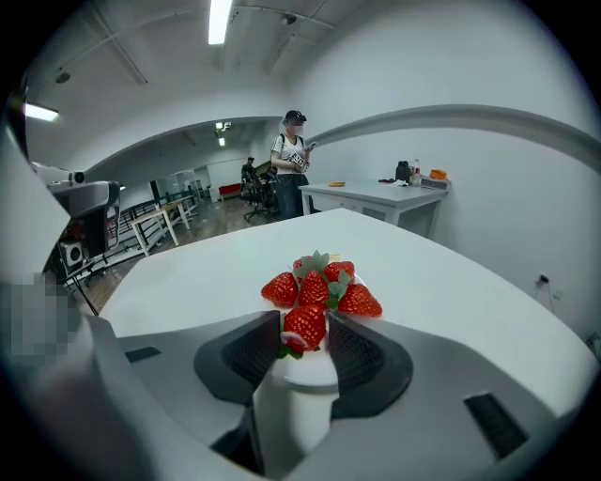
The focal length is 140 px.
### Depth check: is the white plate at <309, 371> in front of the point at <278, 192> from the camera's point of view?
Yes

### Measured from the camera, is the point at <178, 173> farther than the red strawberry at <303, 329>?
Yes

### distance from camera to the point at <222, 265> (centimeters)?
I'd say 22.3 cm.

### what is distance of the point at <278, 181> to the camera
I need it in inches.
I'd say 57.7 in.

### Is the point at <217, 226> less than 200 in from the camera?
Yes

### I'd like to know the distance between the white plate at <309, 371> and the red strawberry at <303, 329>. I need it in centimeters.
That's roughly 4.0 cm.

